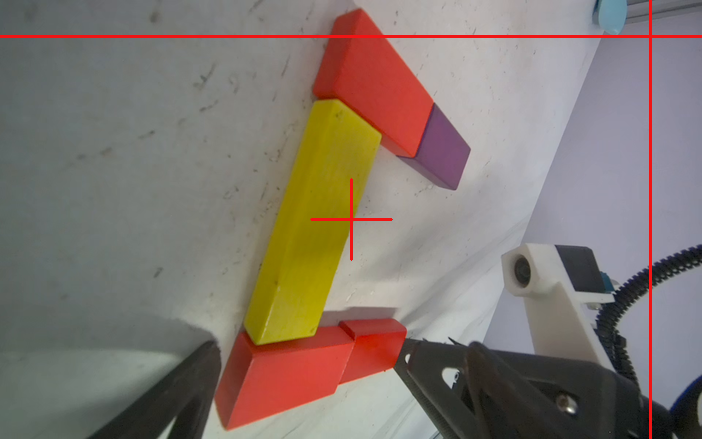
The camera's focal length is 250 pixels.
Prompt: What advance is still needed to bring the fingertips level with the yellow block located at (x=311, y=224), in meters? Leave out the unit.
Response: 0.020

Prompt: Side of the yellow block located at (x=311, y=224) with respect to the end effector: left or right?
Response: left

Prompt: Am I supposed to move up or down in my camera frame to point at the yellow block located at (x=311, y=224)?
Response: up

